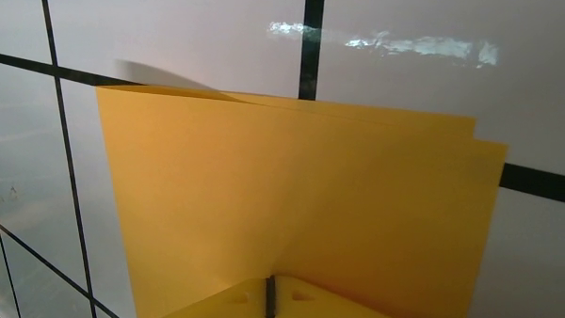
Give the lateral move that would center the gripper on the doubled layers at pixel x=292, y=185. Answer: right by 0.004 m
